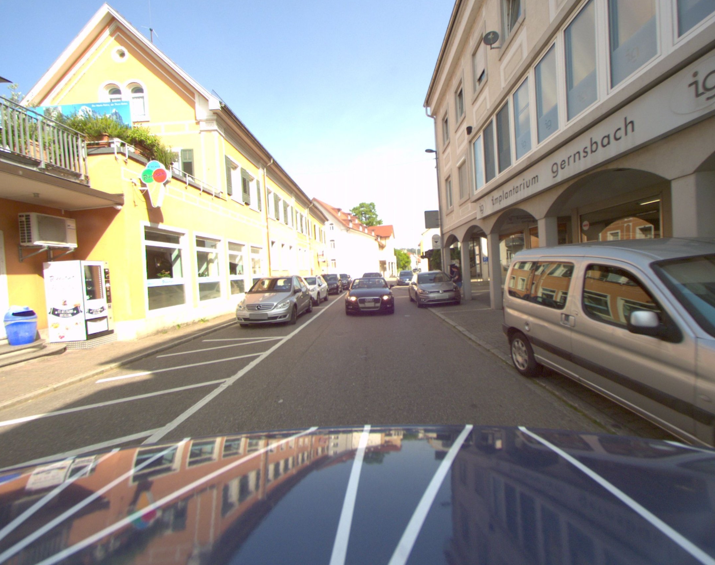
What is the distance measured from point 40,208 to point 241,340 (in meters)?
5.29

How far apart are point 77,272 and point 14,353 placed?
1.85 m

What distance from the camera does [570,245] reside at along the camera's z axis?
11.8 m

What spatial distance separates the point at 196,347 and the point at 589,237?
1251 cm

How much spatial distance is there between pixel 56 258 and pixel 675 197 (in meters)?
12.0

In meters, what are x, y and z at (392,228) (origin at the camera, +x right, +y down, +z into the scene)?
(8.69, -13.37, 73.15)

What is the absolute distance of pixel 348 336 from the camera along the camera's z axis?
318 inches

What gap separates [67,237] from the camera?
7.21 metres

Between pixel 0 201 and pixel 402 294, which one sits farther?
pixel 402 294

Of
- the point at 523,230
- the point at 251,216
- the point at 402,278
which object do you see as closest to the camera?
the point at 523,230

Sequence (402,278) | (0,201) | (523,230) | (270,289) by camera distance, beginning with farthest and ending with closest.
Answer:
1. (402,278)
2. (523,230)
3. (270,289)
4. (0,201)

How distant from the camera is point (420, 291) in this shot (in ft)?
40.0

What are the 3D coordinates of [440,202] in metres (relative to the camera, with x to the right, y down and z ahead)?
(4.76, -4.53, 16.77)

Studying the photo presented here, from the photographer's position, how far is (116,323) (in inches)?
309

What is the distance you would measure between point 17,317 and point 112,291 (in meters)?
1.69

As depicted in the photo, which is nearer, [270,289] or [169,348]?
[169,348]

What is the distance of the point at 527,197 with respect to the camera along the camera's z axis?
7.17 metres

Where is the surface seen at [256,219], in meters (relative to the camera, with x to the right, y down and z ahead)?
(-5.41, -3.42, 16.36)

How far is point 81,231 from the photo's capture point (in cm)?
777

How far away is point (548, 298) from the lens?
364 centimetres

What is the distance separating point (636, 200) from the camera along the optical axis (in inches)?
303

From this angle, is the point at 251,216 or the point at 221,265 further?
the point at 251,216

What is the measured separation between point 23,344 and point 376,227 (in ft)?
233
